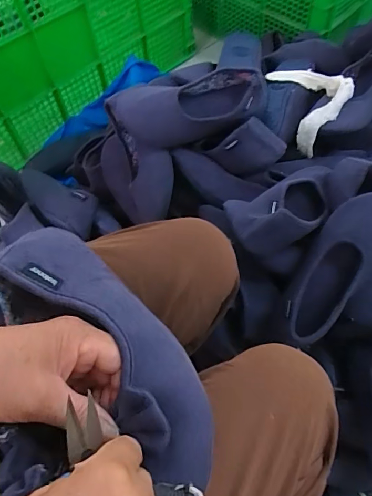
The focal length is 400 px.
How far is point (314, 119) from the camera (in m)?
0.68
